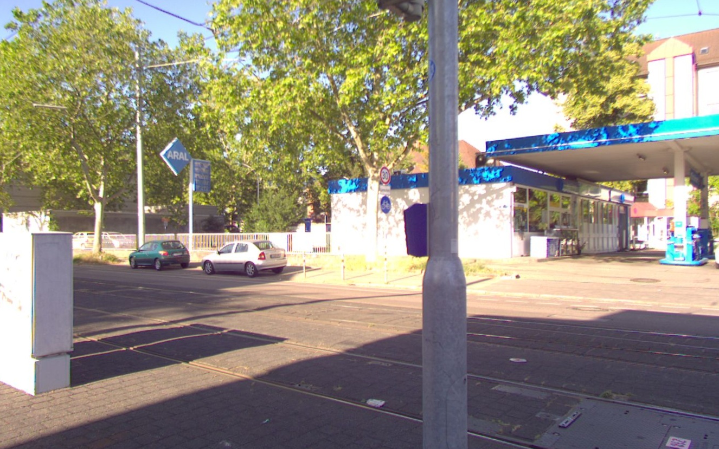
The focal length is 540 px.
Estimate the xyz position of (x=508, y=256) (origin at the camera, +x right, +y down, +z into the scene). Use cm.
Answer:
(619, 134, 2356)

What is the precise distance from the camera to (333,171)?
6259 centimetres

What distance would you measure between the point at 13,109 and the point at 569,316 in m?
30.3

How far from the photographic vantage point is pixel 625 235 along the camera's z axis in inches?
1592

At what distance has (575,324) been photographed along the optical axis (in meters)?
8.58

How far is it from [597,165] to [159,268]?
859 inches

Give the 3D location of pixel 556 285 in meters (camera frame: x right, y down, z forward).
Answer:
(5.65, 1.72, 16.45)

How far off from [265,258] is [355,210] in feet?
27.3

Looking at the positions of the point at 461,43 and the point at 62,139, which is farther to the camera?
the point at 62,139

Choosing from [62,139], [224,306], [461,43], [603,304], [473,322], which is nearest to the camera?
[461,43]

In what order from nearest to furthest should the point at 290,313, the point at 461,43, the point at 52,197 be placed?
1. the point at 461,43
2. the point at 290,313
3. the point at 52,197

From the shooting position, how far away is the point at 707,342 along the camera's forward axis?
723cm

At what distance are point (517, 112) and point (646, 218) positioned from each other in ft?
117

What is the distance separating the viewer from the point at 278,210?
31.7 metres

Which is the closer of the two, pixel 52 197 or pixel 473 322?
pixel 473 322

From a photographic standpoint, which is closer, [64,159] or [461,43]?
[461,43]

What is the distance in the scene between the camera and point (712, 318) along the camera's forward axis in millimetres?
10122

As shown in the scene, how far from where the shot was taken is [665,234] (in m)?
50.2

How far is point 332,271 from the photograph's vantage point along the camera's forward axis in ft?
72.1

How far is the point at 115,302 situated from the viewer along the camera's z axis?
1090 cm

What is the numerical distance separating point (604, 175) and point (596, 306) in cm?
2323

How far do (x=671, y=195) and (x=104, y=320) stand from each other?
5500cm

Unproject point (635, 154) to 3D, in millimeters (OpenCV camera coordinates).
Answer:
(11634, -2891, 24545)
